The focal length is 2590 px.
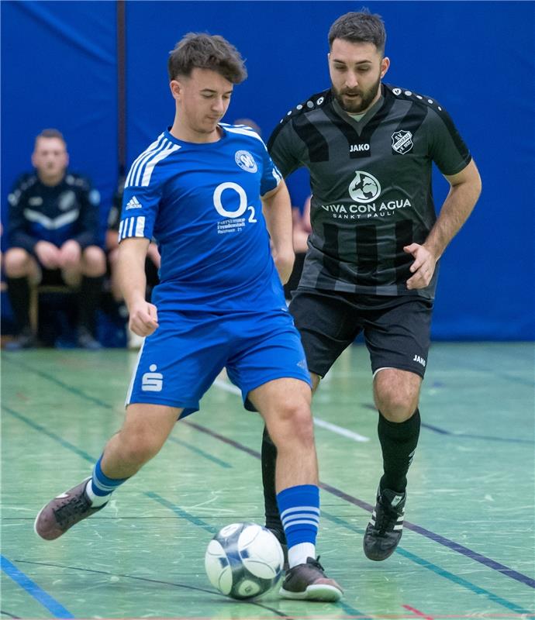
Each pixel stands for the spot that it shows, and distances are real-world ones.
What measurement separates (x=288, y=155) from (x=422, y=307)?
84cm

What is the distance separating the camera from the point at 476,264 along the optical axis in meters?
26.2

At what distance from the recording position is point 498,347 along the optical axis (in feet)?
83.7

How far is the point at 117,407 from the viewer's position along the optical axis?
17547 mm

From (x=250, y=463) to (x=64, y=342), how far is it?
37.0ft

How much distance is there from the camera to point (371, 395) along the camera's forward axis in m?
18.9

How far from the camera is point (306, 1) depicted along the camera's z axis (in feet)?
83.1

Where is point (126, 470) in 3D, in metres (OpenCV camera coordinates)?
(-0.50, 0.57, 9.15)

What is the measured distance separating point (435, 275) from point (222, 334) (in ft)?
6.06

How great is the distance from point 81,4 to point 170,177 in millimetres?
16077

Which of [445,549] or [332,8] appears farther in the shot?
[332,8]

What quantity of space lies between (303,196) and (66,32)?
9.59 feet

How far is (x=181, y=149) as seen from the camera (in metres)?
9.18

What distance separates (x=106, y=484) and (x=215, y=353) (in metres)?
0.67

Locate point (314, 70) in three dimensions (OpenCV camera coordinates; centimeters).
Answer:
(46, -235, 2545)

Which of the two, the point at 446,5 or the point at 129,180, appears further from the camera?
the point at 446,5

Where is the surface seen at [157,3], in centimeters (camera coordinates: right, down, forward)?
(-106, -297, 2508)

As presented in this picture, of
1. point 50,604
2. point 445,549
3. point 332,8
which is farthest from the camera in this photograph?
point 332,8

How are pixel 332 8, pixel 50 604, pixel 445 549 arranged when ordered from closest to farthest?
pixel 50 604 → pixel 445 549 → pixel 332 8

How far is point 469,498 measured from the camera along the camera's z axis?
1223 cm

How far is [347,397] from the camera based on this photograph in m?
18.8

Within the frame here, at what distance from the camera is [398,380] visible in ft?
32.5

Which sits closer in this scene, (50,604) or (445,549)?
(50,604)
